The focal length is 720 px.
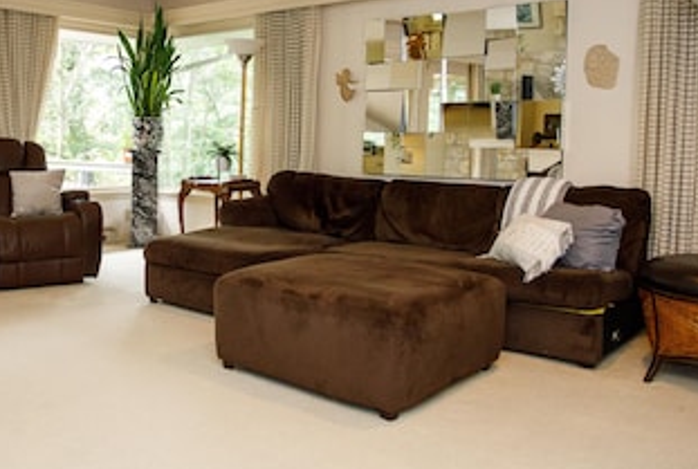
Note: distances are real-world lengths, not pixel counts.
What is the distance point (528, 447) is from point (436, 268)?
108 cm

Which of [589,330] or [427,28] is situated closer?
[589,330]

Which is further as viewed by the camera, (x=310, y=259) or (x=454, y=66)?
(x=454, y=66)

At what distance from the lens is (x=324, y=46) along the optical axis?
5.73 metres

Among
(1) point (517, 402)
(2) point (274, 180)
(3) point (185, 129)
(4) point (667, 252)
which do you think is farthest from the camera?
(3) point (185, 129)

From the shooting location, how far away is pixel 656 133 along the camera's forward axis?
14.6 feet

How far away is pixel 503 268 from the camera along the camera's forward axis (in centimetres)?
393

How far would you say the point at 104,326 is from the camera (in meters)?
3.85

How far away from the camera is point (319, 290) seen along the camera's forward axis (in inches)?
120

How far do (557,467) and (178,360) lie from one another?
168 centimetres

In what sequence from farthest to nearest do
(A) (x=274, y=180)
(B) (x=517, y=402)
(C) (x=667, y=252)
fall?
(A) (x=274, y=180) → (C) (x=667, y=252) → (B) (x=517, y=402)

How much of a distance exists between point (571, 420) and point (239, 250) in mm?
1937

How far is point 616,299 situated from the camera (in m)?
3.79

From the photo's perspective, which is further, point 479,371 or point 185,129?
point 185,129

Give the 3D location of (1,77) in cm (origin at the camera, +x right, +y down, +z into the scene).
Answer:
(-292, -132, 554)

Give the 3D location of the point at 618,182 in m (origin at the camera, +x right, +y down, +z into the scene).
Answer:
(1.56, -0.33, 4.67)

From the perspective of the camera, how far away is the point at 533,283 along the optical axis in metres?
3.82

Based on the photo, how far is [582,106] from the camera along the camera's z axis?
4.71 metres

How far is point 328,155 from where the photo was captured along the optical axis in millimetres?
5814

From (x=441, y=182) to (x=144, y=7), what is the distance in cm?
363

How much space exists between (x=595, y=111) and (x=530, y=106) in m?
0.37

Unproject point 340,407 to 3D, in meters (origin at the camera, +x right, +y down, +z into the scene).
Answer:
(-0.06, 0.69, 2.99)

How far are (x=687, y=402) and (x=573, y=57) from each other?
2.22m
